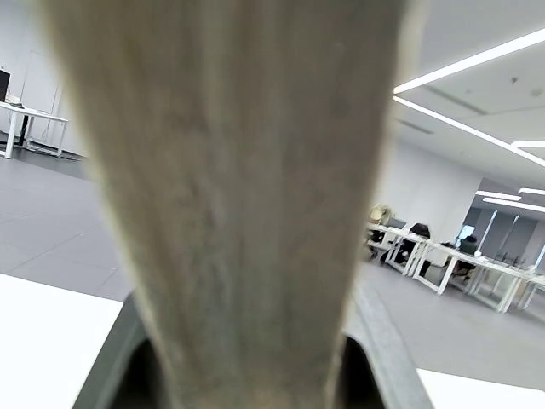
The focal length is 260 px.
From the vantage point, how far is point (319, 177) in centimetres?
4.6

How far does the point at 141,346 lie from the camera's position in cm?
5.8

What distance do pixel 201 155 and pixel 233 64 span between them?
15 millimetres

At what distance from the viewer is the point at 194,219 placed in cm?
4.8

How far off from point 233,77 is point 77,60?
23mm

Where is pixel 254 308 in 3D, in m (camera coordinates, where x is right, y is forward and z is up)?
(-0.003, 0.054, -0.020)

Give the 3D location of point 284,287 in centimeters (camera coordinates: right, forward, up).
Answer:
(0.3, 5.2, -1.5)

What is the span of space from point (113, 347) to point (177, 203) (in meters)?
0.038

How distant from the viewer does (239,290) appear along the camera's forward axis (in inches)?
2.06

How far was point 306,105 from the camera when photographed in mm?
43

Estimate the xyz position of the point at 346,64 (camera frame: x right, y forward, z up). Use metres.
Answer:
(0.013, 0.041, 0.024)

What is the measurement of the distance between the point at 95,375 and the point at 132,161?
0.149ft

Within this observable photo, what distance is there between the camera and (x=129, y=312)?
6.3 cm

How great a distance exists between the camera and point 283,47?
0.041 m

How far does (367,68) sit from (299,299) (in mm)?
43

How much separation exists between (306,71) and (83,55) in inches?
1.35

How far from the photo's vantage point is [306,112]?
4.3 centimetres

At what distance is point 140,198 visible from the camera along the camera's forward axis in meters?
0.046
